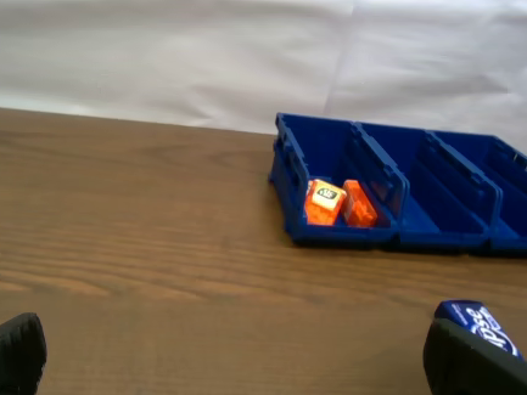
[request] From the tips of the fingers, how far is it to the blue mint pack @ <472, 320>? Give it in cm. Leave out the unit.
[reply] 28.9
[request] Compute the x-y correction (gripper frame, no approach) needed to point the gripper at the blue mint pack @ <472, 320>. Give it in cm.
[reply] right by 18.1, down by 14.8
